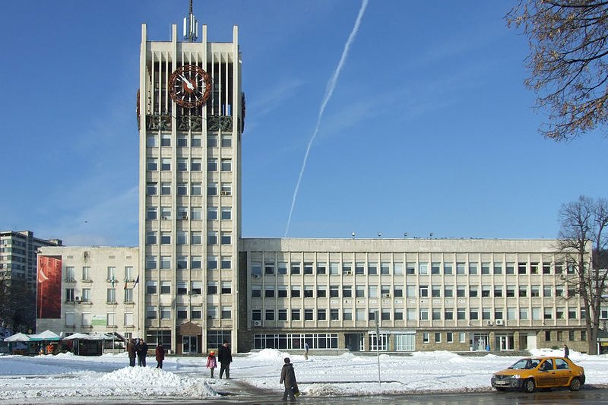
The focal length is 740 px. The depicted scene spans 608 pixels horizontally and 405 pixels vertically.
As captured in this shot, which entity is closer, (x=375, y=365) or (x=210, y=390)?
(x=210, y=390)

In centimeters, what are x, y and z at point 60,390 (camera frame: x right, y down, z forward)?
(-1005, 774, 3047)

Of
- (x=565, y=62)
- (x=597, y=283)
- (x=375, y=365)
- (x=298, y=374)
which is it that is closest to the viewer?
(x=565, y=62)

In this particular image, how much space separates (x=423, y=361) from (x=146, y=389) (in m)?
30.0

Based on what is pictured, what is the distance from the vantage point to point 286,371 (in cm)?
2777

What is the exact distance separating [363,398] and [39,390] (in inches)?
524

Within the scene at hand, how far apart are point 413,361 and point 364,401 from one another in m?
28.9

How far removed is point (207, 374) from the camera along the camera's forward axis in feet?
141

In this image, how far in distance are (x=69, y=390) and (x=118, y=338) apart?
154 ft

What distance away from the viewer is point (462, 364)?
52656 millimetres

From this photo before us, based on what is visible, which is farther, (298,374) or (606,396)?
(298,374)

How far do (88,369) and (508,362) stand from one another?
30.7 metres

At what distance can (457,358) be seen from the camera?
58.8 metres

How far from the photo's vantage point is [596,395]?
30.0 metres

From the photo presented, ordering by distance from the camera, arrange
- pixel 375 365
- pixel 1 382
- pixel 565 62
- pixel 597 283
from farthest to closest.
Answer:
pixel 597 283 > pixel 375 365 > pixel 1 382 > pixel 565 62

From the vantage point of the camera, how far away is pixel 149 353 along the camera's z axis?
7888 centimetres

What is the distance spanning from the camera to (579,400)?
27734mm

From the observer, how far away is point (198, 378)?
122 feet

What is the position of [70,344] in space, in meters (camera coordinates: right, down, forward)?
(-24.60, 14.96, 77.75)

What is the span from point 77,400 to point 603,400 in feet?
65.0

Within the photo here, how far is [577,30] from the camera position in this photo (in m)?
13.4

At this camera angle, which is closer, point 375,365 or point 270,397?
point 270,397

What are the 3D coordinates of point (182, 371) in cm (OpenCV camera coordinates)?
(-750, 1042, 4541)
